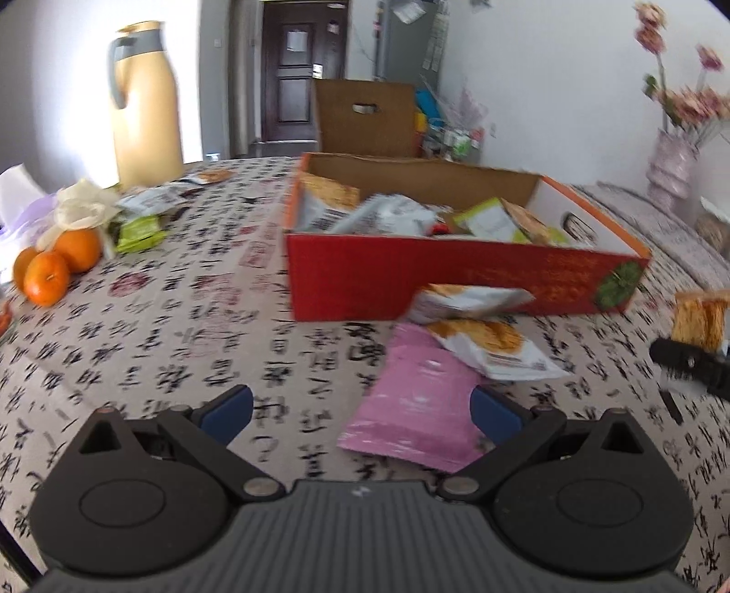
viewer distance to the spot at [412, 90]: 1.094m
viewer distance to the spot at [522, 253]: 0.216m
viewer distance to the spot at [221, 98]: 2.596m
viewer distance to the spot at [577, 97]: 0.988m
